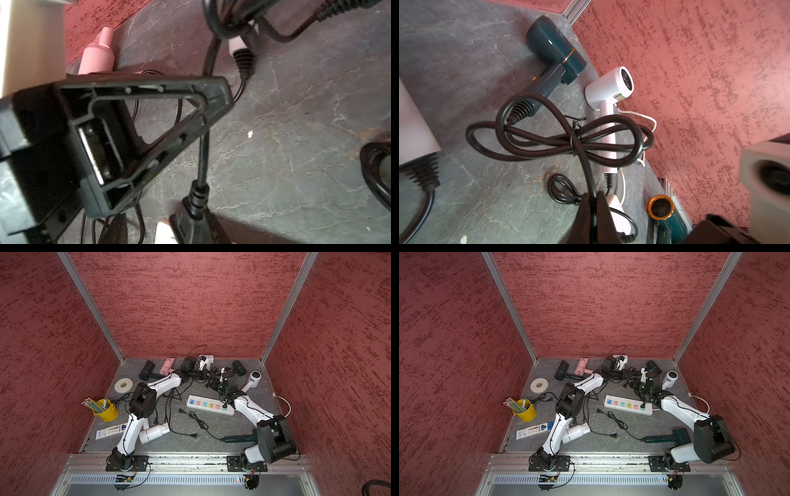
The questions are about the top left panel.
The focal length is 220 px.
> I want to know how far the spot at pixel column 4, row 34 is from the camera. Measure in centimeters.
approx. 8.6 cm
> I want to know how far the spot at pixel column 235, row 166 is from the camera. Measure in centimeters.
approx. 26.0 cm
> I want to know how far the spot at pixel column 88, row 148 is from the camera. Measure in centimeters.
approx. 9.6 cm
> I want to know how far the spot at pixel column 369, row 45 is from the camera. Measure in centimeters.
approx. 21.0 cm
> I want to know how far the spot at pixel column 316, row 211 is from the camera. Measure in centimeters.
approx. 21.1 cm
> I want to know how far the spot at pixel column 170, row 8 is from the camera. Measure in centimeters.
approx. 38.1 cm
